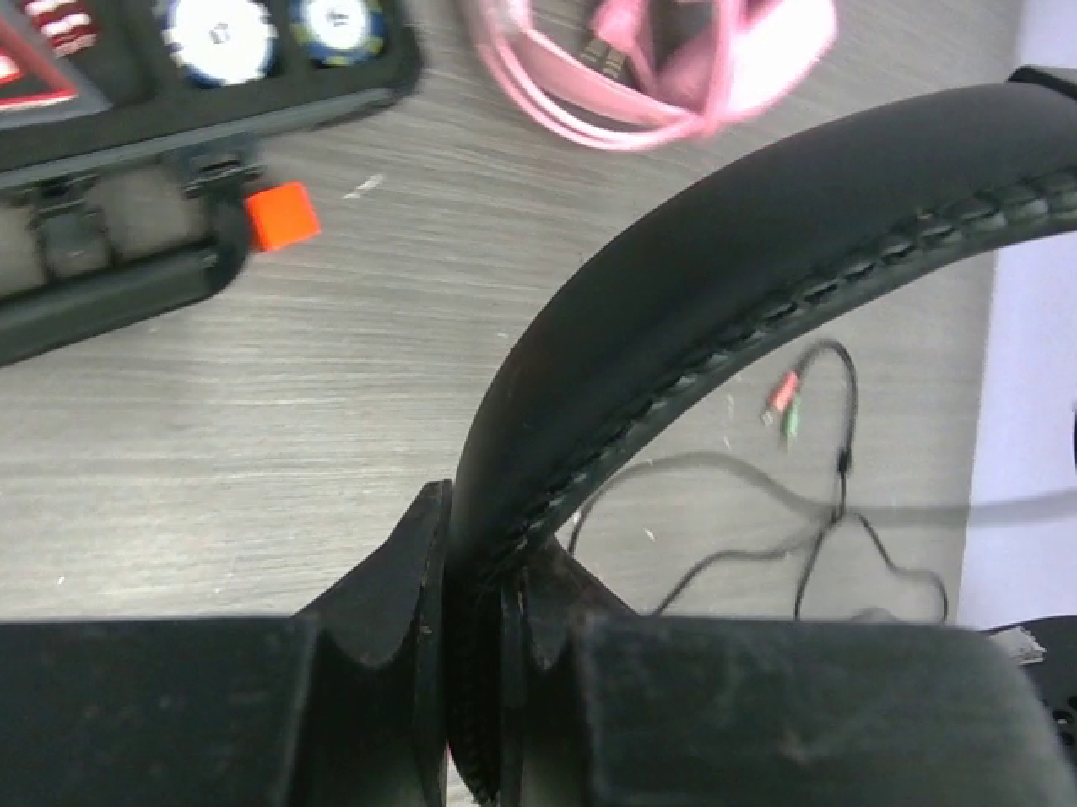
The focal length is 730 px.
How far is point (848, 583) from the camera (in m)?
0.640
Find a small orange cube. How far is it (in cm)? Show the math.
Location: (277, 206)
Edges: (253, 225), (313, 207)
Size in the image = √((313 − 253)² + (225 − 207)²) = 63 px
True size ≈ 2.9 cm
Depth = focal length × true size ÷ size in the image = 730 × 2.9 ÷ 63 = 33.6 cm
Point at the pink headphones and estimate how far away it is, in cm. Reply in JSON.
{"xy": [745, 59], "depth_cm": 39.4}
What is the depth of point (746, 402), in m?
0.548
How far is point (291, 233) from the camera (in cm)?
33.5
